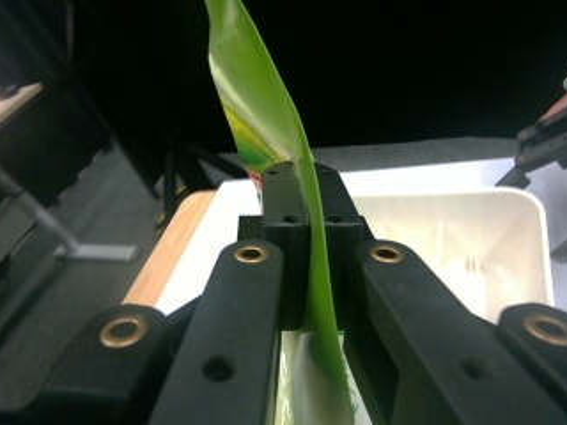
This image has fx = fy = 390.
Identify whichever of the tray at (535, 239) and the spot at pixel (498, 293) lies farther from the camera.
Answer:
spot at pixel (498, 293)
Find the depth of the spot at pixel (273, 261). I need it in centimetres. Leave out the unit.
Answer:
7.6
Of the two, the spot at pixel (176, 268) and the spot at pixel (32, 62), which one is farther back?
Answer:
spot at pixel (32, 62)
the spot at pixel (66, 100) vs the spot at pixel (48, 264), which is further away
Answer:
spot at pixel (66, 100)
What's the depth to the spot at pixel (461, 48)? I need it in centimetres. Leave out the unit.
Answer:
109.7
